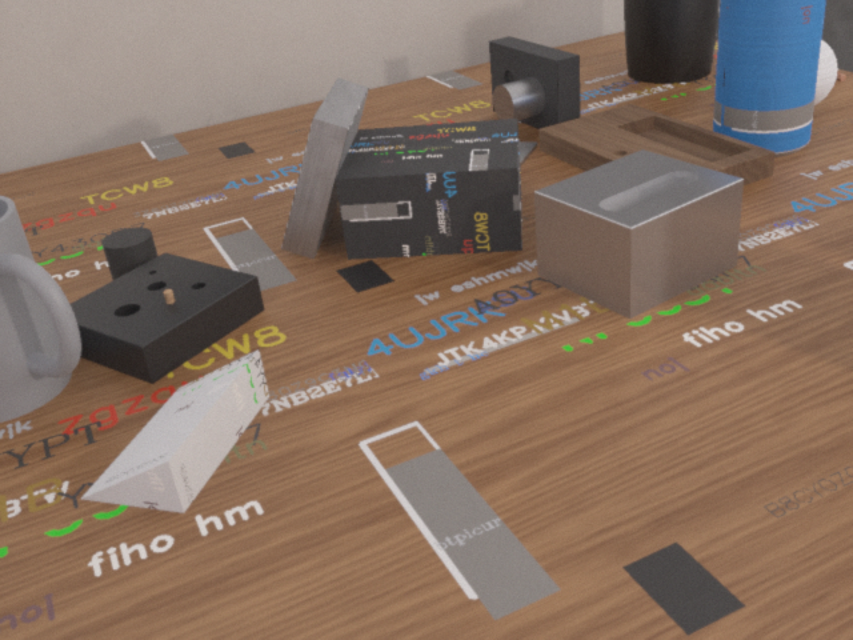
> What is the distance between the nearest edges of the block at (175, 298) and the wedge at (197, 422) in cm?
1.5 cm
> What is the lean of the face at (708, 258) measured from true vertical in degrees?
0°
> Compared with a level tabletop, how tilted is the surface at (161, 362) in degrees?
90°
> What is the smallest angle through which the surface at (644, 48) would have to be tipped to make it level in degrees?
86°
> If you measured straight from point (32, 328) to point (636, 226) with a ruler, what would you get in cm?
29.4 cm
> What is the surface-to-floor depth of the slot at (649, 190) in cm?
0.3 cm
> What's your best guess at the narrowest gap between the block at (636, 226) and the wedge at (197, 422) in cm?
17.1 cm
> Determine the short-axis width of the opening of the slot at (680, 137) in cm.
3.6 cm
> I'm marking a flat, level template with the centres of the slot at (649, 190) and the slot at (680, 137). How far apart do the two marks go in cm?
17.9 cm
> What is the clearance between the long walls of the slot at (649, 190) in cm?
1.8 cm
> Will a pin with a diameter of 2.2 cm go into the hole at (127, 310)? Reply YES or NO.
NO
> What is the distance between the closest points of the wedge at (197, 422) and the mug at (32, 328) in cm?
4.3 cm
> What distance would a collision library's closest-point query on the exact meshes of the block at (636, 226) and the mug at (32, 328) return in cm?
24.0 cm
